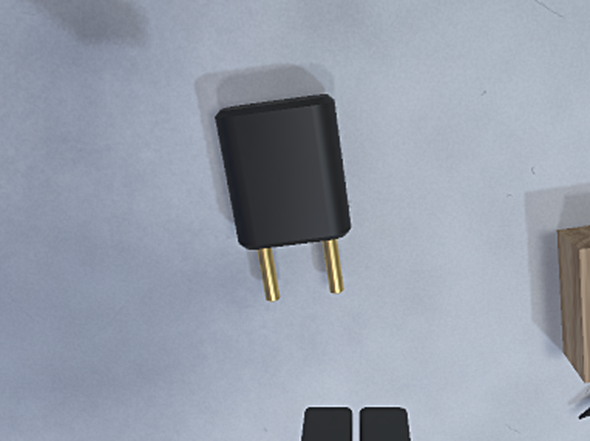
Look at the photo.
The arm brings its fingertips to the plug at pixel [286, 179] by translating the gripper 19 millimetres to the left, 20 millimetres up and 88 millimetres forward.
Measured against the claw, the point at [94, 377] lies left.
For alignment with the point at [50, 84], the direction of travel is left.
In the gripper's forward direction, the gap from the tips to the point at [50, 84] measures 103 millimetres.
